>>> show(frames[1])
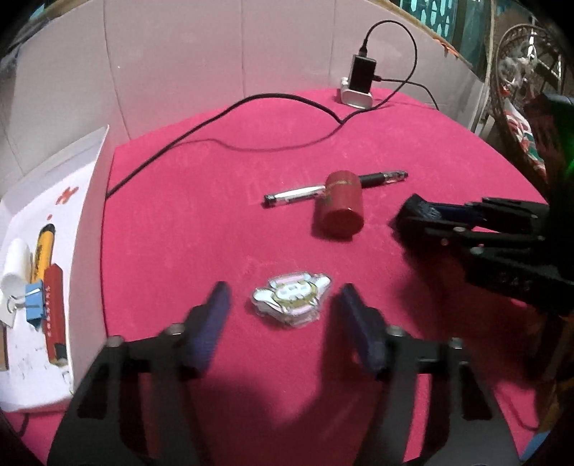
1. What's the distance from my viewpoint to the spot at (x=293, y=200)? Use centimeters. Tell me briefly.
About 17.1 cm from the camera.
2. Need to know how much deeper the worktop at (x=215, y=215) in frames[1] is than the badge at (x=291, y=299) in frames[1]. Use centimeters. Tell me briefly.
About 5.4 cm.
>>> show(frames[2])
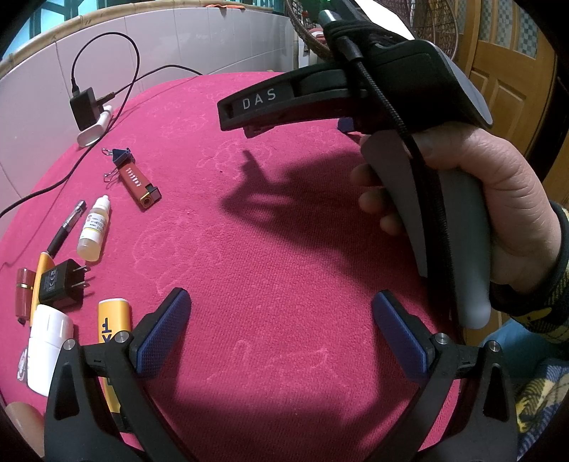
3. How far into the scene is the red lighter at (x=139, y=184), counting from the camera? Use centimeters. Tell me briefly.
The red lighter at (x=139, y=184) sits about 15.8 cm away.
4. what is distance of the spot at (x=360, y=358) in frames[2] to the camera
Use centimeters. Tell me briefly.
It's 9.5 cm away.
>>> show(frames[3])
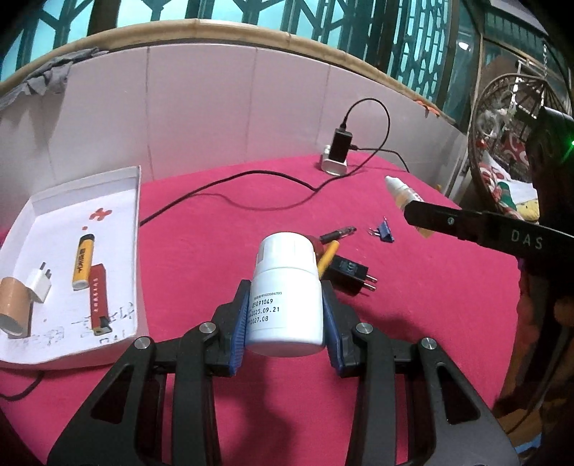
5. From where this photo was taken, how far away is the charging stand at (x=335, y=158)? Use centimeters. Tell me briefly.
It's 45.3 cm away.
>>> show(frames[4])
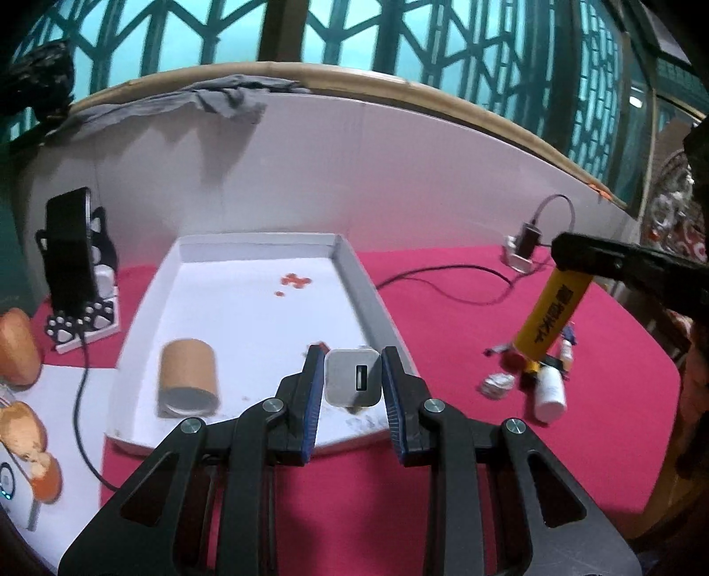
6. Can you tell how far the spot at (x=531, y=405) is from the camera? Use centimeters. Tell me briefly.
Roughly 23.9 cm.
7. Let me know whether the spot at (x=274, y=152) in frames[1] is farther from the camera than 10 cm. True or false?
True
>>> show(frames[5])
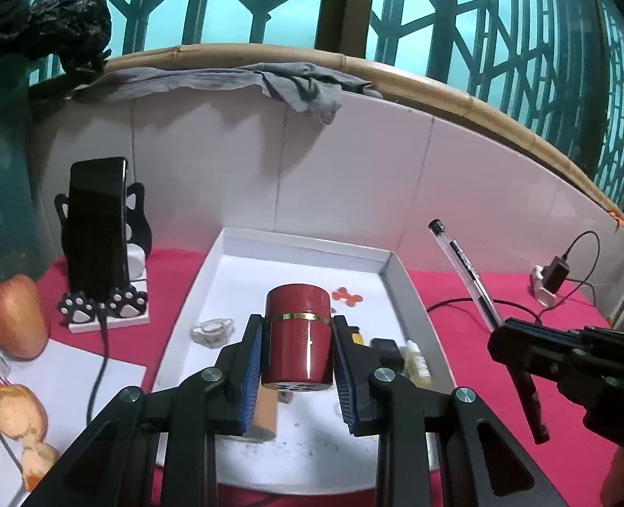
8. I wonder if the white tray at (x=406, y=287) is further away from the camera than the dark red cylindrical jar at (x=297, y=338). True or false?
True
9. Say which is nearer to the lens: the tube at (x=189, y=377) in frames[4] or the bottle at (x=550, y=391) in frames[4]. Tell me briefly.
Going with the tube.
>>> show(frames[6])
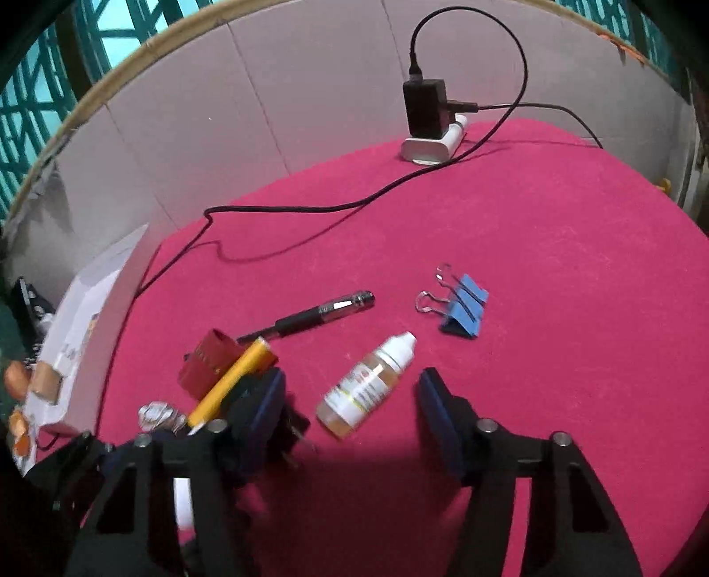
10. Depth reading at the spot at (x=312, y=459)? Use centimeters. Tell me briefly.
Close to 12.0 cm.
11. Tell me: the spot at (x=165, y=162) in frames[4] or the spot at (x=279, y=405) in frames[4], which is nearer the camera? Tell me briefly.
Looks like the spot at (x=279, y=405) in frames[4].
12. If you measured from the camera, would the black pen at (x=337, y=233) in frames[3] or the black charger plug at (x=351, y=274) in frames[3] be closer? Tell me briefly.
The nearer one is the black charger plug.
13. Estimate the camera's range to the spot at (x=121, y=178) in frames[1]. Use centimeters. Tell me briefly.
19.0 cm or so.
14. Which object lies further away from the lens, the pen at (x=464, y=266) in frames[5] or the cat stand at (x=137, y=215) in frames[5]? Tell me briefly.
The cat stand is deeper.
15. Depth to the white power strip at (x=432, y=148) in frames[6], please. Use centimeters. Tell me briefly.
25.7 cm.
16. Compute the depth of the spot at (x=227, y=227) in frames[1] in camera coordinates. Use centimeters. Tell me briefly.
Somewhere near 15.5 cm.
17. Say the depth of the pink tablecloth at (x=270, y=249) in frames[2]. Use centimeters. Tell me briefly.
It's roughly 13.4 cm from the lens.
